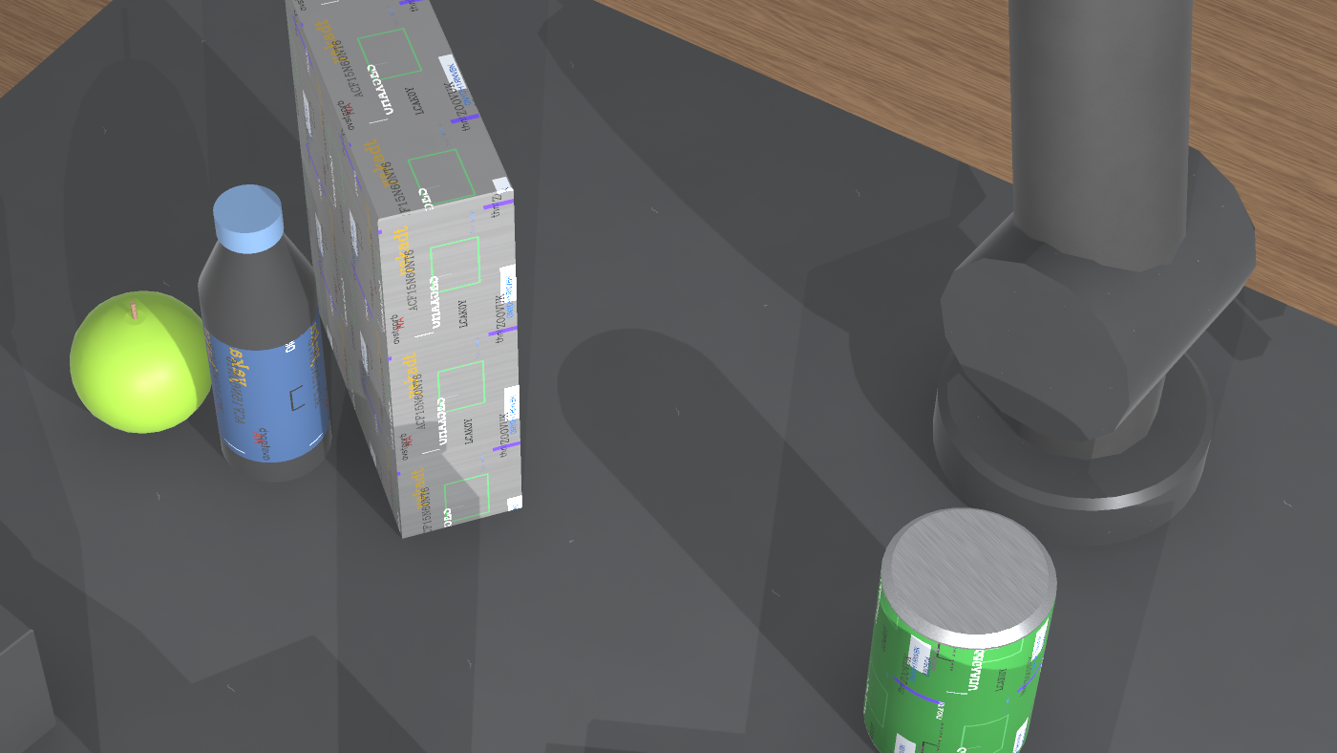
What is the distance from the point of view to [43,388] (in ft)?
4.612

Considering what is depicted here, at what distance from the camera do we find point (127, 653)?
1.304m

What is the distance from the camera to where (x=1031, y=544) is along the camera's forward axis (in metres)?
1.217

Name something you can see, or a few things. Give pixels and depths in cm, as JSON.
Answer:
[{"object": "bottle", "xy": [264, 341], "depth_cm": 129.5}]

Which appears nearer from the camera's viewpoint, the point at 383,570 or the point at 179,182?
the point at 383,570

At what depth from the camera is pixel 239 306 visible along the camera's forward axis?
1283 mm

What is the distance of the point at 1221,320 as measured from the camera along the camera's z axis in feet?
4.765

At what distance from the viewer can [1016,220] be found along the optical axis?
127.4cm

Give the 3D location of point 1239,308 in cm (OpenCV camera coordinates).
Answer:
(28.9, -3.5, 145.8)

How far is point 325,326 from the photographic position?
143.1 centimetres

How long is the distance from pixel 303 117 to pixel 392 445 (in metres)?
0.158

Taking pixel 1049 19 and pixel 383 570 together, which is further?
pixel 383 570

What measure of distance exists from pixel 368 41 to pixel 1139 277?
353mm

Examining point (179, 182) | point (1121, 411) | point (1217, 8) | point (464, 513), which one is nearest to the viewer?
point (1121, 411)

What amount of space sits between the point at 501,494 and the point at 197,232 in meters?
0.244

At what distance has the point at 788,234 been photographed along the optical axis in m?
1.485

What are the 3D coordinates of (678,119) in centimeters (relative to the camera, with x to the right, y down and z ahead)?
(0.5, -13.7, 153.9)

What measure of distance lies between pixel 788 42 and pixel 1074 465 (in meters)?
1.678
